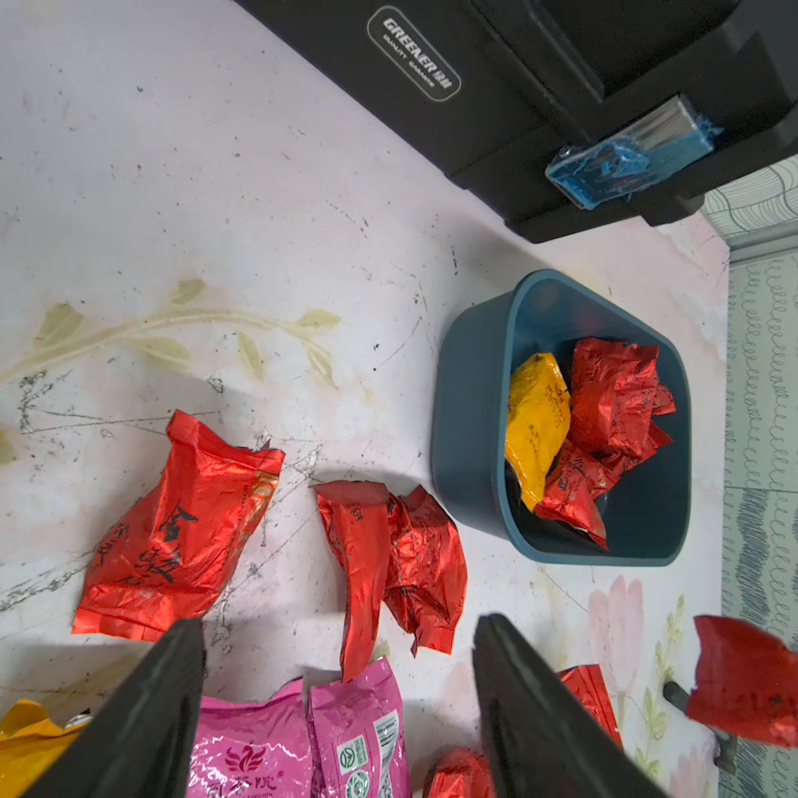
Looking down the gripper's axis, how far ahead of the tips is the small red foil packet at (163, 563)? Approximately 6.5 cm
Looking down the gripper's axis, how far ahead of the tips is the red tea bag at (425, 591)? Approximately 11.5 cm
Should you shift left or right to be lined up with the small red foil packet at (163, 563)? Left
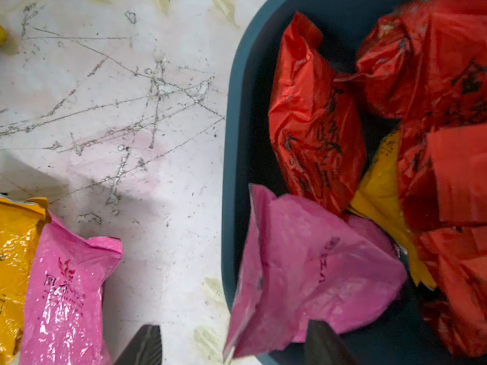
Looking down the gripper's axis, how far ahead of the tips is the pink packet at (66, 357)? Approximately 4.6 cm
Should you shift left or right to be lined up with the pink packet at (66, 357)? Left
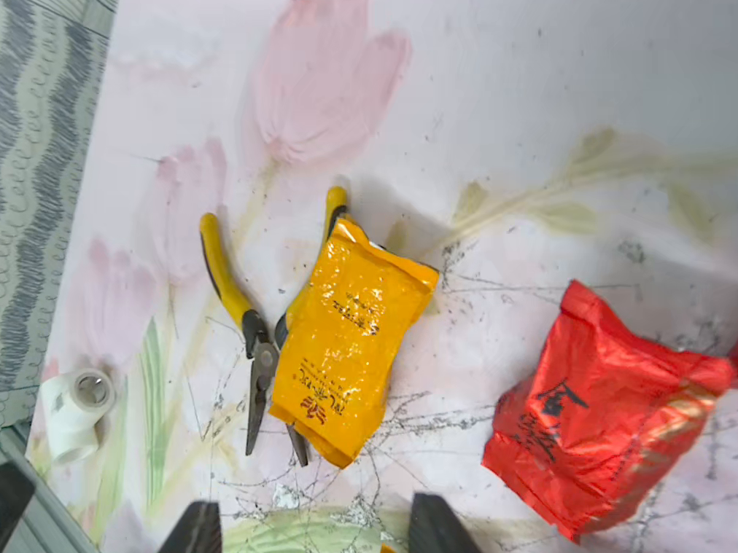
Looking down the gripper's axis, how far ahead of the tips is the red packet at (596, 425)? Approximately 6.8 cm
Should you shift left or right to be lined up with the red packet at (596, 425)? Right
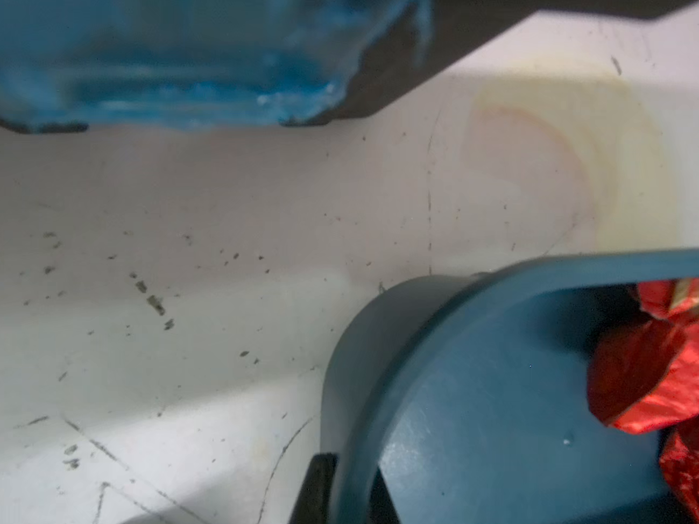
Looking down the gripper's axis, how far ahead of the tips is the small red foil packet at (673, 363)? Approximately 2.9 cm
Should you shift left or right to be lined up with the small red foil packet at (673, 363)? Right
